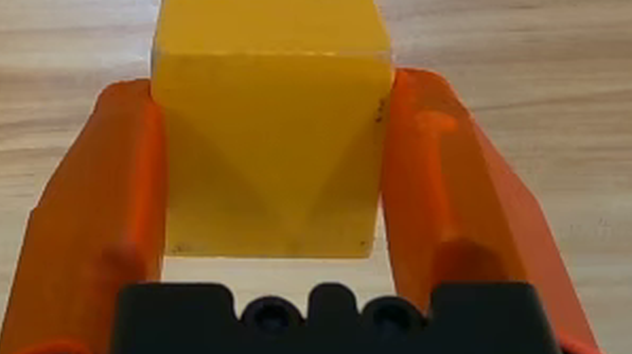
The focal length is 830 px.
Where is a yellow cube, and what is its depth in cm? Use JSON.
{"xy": [272, 64], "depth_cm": 13.2}
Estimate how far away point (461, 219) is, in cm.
10.5
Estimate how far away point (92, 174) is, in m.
0.117
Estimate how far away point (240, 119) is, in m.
0.137
